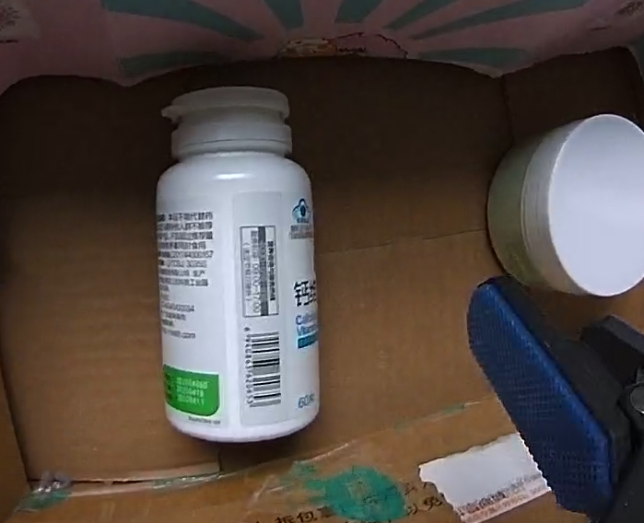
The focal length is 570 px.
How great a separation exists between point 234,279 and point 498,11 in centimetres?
11.8

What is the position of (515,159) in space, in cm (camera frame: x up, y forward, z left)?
(3.7, 21.4, -7.8)

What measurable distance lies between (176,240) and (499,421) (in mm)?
133

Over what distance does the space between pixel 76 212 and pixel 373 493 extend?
0.447ft

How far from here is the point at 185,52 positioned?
16.8 centimetres

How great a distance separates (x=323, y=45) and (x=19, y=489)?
19.1 centimetres

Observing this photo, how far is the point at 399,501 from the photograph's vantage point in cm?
16.3

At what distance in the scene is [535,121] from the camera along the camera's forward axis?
0.229 m

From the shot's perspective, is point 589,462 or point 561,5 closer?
point 589,462

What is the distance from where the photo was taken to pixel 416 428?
203 mm

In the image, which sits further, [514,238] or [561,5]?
[514,238]

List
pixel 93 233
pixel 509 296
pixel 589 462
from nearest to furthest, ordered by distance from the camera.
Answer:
pixel 589 462, pixel 509 296, pixel 93 233

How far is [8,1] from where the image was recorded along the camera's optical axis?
0.116 metres

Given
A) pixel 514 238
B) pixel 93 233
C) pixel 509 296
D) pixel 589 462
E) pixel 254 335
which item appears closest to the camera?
pixel 589 462

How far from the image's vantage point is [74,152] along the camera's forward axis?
18.0 centimetres

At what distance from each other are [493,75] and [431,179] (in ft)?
0.168

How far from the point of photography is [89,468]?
0.626 ft

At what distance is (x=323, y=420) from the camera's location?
0.704 ft

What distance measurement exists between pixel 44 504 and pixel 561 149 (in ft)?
0.711

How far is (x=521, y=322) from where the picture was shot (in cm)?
10.1

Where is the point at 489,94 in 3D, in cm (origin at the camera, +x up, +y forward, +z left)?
(6.6, 22.2, -7.1)

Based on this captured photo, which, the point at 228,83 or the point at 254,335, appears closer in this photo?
the point at 254,335

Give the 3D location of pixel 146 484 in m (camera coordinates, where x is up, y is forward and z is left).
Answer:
(-0.083, 0.187, 0.058)
